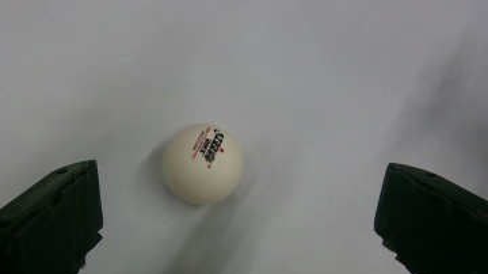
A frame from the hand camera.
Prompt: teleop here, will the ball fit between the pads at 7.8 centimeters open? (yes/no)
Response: yes

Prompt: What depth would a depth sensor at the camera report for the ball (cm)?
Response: 12.8

